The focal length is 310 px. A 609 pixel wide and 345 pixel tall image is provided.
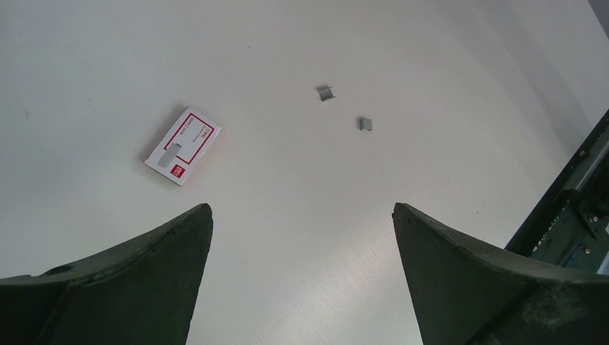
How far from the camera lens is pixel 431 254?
0.11m

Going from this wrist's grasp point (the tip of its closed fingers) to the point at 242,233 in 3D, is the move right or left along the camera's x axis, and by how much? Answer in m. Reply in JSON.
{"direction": "left", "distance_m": 0.063}

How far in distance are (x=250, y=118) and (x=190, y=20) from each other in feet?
0.38

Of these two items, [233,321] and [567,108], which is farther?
[567,108]

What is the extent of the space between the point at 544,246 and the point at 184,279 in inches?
21.15

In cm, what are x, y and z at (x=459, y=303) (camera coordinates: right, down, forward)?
(4.3, 3.6, 8.7)

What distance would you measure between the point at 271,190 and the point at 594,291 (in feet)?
0.95

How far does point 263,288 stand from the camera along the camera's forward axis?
0.31 m

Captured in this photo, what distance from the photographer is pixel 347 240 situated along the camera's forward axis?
35.1cm

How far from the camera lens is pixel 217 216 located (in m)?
0.30

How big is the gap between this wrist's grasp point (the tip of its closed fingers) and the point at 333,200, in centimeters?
20.4

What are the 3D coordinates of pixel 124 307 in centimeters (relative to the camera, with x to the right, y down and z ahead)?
(-4.6, 3.3, 7.7)

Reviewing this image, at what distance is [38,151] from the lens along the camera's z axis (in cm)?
25.8

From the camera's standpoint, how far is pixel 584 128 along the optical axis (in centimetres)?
54.2

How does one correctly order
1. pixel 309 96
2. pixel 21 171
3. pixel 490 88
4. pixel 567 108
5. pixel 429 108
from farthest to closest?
pixel 567 108
pixel 490 88
pixel 429 108
pixel 309 96
pixel 21 171

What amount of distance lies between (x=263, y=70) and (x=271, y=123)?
0.06m

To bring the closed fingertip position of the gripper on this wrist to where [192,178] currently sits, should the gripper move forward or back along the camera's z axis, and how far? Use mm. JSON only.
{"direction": "forward", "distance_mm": 150}

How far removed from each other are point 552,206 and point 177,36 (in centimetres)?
58.4

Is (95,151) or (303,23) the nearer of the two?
(95,151)

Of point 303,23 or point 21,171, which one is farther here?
point 303,23

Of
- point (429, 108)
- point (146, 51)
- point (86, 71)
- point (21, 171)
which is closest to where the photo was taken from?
point (21, 171)

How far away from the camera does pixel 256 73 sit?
0.34 m

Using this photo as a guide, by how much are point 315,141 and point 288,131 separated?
0.110 ft

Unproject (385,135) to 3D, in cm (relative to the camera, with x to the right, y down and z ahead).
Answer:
(9.8, -5.0, 38.7)

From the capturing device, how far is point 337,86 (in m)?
0.37

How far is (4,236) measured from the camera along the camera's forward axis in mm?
244

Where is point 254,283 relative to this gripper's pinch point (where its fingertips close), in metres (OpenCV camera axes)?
(-0.050, 0.091, 0.159)
